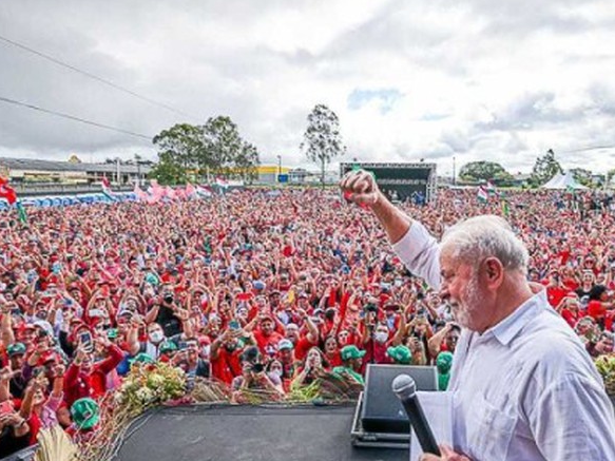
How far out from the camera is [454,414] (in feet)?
4.00

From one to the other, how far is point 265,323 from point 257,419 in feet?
11.2

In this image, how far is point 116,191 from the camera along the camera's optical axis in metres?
38.5

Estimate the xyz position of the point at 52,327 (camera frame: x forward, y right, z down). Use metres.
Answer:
(7.26, -3.64, 1.42)

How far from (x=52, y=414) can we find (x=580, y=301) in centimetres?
818

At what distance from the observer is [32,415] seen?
4217 mm

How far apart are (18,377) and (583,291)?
921 cm

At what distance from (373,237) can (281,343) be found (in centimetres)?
1038

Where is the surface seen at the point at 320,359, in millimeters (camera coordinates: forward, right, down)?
(5501, 173, 1531)

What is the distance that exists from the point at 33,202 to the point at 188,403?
28487mm

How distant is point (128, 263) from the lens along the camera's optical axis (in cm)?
1239

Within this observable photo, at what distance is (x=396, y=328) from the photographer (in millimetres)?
6450

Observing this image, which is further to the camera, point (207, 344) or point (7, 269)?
point (7, 269)

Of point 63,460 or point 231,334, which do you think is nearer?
point 63,460

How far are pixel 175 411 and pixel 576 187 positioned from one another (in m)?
29.6

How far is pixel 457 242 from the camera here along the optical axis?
1204 millimetres

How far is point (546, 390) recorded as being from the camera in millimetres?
961

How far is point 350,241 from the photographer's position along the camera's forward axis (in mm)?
15541

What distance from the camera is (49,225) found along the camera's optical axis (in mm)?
18630

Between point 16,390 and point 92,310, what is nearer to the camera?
point 16,390

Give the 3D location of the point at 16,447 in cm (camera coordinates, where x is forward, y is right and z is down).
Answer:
(391, -224, 170)

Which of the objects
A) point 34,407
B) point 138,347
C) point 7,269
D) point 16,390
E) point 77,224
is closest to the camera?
point 34,407

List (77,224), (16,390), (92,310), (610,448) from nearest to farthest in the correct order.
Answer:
1. (610,448)
2. (16,390)
3. (92,310)
4. (77,224)
